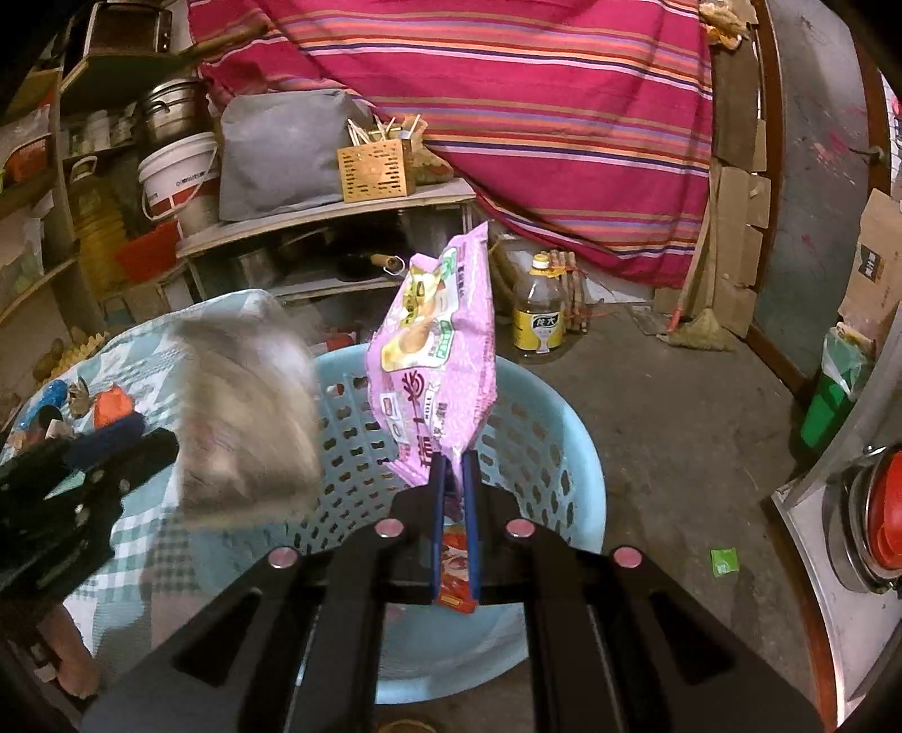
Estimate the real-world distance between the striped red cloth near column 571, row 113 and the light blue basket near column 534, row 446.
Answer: 41.9 inches
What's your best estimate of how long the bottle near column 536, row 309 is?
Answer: 12.0 inches
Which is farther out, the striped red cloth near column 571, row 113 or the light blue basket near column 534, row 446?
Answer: the striped red cloth
